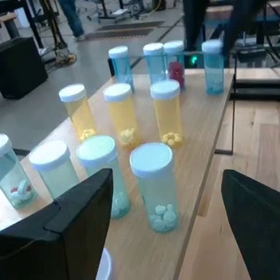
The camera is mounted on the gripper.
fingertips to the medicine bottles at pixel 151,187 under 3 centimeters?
no
